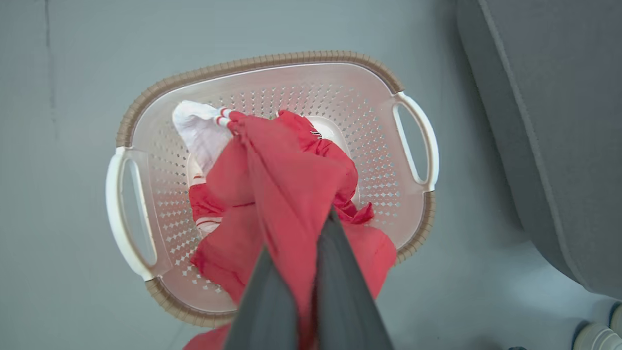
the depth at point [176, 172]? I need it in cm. ~31.5 centimeters
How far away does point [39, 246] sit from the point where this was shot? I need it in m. ~0.316 meters
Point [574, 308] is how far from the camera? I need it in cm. ~49.0 centimeters
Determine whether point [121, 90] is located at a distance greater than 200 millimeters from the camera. yes
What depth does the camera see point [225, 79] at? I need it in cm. ~25.0 centimeters
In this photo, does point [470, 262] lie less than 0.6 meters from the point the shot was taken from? yes
